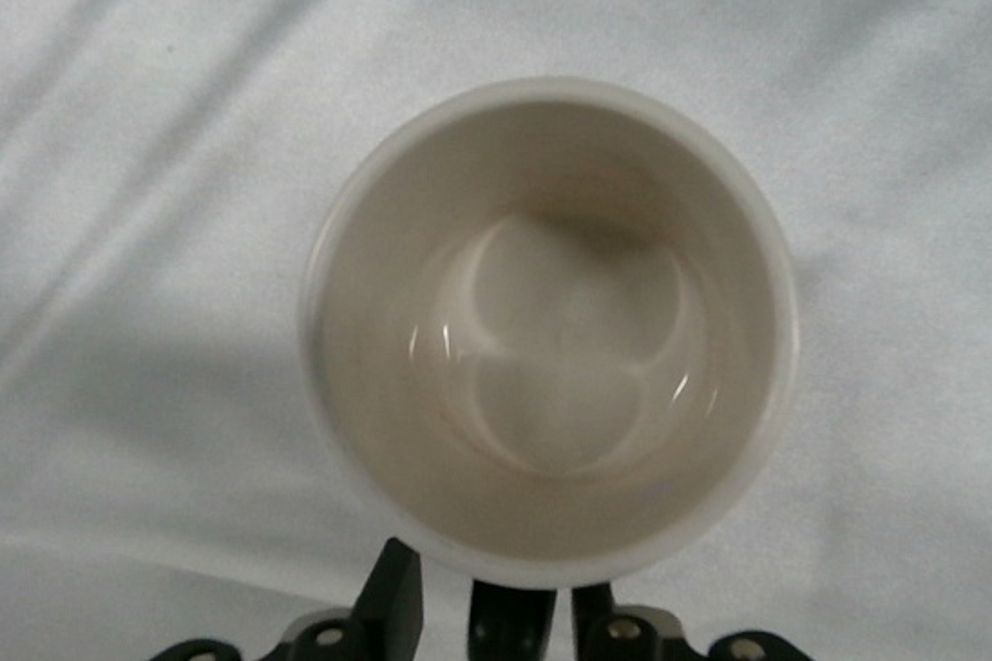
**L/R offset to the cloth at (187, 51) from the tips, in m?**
left by 0.109

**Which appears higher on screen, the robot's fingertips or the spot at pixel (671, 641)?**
The robot's fingertips.

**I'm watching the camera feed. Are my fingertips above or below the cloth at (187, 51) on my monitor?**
Below.

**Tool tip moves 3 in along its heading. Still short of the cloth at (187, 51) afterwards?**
Yes.

